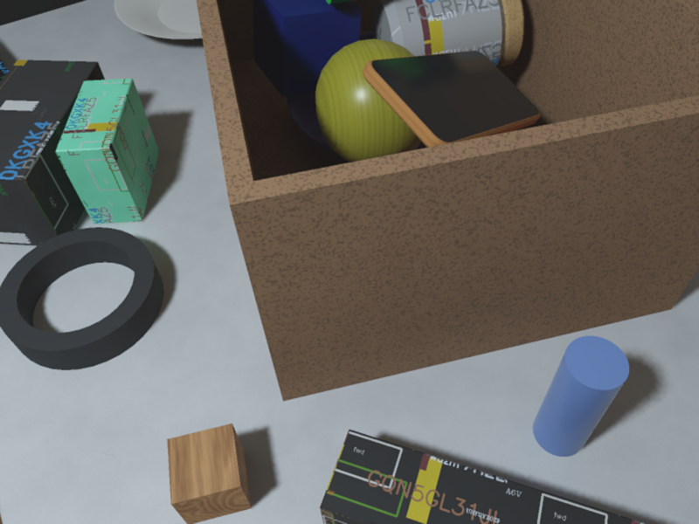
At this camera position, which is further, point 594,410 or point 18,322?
point 18,322

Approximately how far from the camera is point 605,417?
1.173ft

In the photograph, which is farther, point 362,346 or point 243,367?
point 243,367

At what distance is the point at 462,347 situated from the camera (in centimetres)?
37.4

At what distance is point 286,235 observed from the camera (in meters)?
0.262

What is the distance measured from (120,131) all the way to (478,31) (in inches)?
10.60

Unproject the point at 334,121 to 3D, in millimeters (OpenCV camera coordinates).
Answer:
(-10, -89, 387)

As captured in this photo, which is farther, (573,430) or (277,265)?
(573,430)

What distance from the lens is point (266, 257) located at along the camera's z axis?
26.9 centimetres

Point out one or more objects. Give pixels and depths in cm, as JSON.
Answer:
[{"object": "box", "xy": [109, 151], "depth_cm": 41.8}, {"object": "cylinder", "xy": [579, 394], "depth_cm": 29.1}, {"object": "cube", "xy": [301, 39], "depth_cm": 44.5}, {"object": "jar", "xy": [453, 26], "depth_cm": 44.4}]

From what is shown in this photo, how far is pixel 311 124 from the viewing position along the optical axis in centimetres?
50.6

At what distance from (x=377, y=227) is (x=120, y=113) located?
261 millimetres

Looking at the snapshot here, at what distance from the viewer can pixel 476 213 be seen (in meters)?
0.281

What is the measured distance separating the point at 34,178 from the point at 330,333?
0.243 meters

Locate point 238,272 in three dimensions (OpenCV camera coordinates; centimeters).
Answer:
(-8.0, 0.8, 43.8)

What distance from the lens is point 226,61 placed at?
0.305 metres

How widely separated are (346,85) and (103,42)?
1.272 ft

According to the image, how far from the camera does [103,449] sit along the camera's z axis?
358 millimetres
